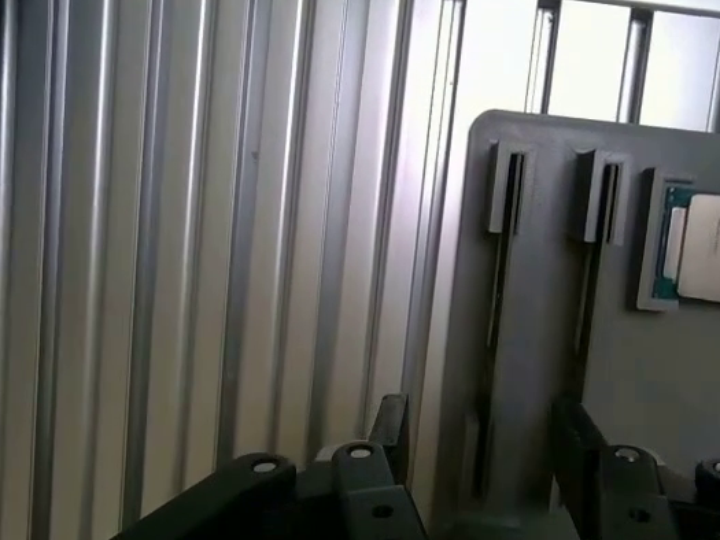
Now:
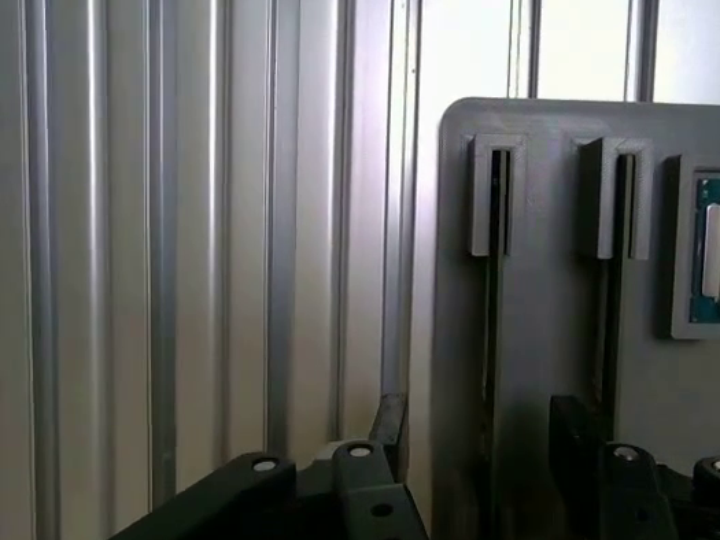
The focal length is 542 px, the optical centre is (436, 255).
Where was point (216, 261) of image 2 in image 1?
[285, 223]
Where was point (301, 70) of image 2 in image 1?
[363, 78]
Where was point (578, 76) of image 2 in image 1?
[581, 98]
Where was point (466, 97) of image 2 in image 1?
[493, 109]
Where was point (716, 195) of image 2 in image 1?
[680, 200]
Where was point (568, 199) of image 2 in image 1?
[565, 195]
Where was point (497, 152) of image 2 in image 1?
[514, 156]
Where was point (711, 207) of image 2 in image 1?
[675, 209]
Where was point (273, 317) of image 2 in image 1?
[327, 271]
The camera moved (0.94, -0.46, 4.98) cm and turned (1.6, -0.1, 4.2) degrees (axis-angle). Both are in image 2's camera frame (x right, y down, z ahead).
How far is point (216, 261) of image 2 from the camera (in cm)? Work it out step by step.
Same point in image 1: (285, 223)
Lens distortion: small
Corrected for the turn = (285, 223) rotated by (-1.6, 0.1, -4.2) degrees = (285, 249)
Disparity in x = 285 - 216 = 69 px
Pixels from centre = 285 - 436 = -151 px
Depth = (focal length × move right - pixels from centre × move ahead) / disparity = (542 × 0.94 - (-151) × 4.98) / 69 = (509.48 - (-751.98)) / 69 = 1261.46 / 69 = 18.3 cm
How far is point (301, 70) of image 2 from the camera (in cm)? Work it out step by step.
Same point in image 1: (363, 78)
Lens distortion: small
Corrected for the turn = (363, 78) rotated by (-1.6, 0.1, -4.2) degrees = (352, 100)
Disparity in x = 352 - 301 = 51 px
Pixels from centre = 352 - 436 = -84 px
Depth = (focal length × move right - pixels from centre × move ahead) / disparity = (542 × 0.94 - (-84) × 4.98) / 51 = (509.48 - (-418.32)) / 51 = 927.8 / 51 = 18.2 cm
